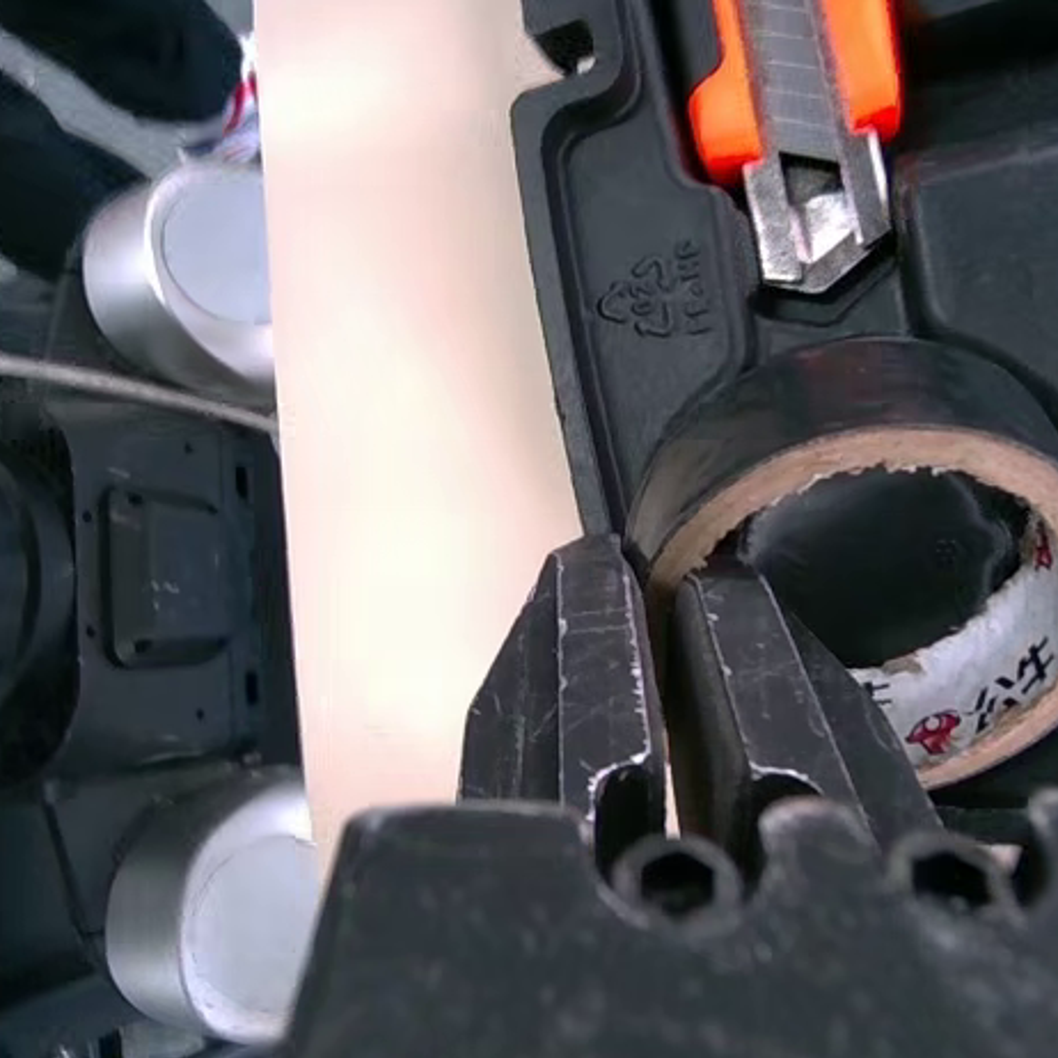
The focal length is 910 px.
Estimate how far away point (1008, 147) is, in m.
0.11
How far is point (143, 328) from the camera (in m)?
0.33
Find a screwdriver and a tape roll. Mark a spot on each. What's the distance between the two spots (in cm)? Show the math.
Screwdriver: at (795, 113), depth ~ 11.6 cm
Tape roll: at (850, 411), depth ~ 8.3 cm
Difference in the image plane ~ 4.3 cm
Depth difference = 11.6 - 8.3 = 3.3 cm
Distance = sqrt(difference in the image plane**2 + depth difference**2) = sqrt(4.3**2 + 3.3**2) = 5.4 cm
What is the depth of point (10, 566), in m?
0.28
